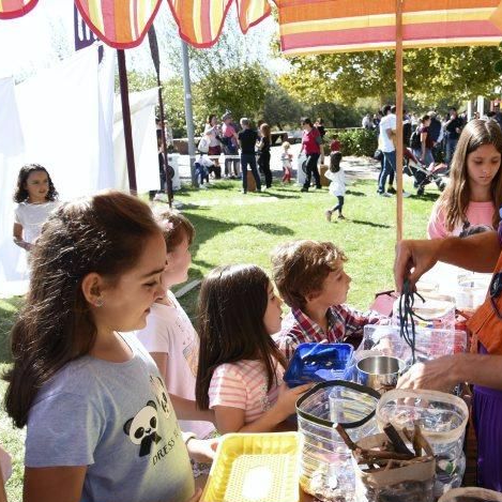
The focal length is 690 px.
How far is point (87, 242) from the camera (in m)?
1.230
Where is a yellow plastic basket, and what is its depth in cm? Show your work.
Position in the image: (257, 473)
Endpoints: (203, 491), (300, 459)
Span in the image = √((300 - 203)² + (491 - 459)²) = 102 px
Actual span ≈ 19.1 cm
Depth = focal length × actual span / span in the image = 690 × 19.1 / 102 = 129.2 cm
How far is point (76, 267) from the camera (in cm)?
121.4
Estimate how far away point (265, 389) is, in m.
1.677
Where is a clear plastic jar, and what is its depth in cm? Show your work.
Position in the image: (329, 442)
Endpoints: (323, 500), (341, 381)
Span in the image = √((341 - 323)² + (500 - 381)²) = 120 px
Actual span ≈ 21.5 cm
Depth = focal length × actual span / span in the image = 690 × 21.5 / 120 = 123.6 cm
